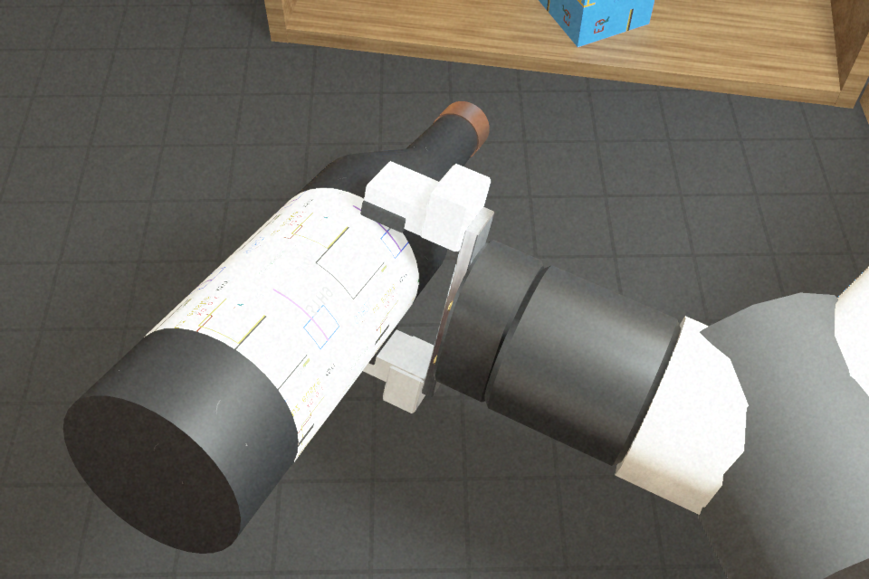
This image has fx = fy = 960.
The Euclidean distance from pixel (108, 139) to the bottle near (260, 352) measures four hundred twenty millimetres.
From the camera, pixel (755, 69) is more distant than the bottle near (260, 352) by three hundred eighty-one millimetres.
Looking at pixel (521, 530) and pixel (108, 139), what sits nearer the lens is pixel (521, 530).
Between pixel (814, 35) and pixel (296, 331), the greater distance from the camera belongs to pixel (814, 35).
As far as I can tell, pixel (825, 57) is seven hundred forty-two millimetres from the camera.
Pixel (641, 34) is at a depth of seven hundred fifty-seven millimetres.
